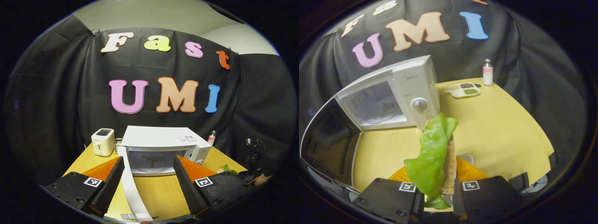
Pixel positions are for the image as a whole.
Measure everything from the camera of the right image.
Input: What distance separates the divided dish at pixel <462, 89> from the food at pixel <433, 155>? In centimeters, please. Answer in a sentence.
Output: Taking depth into account, the divided dish at pixel <462, 89> and the food at pixel <433, 155> are 49.3 cm apart.
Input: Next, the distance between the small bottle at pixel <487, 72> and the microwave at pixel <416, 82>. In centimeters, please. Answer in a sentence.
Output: As the crow flies, the small bottle at pixel <487, 72> to the microwave at pixel <416, 82> is 44.7 cm.
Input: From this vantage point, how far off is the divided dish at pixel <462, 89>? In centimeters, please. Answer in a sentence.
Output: The range from the camera to the divided dish at pixel <462, 89> is 52.9 cm.
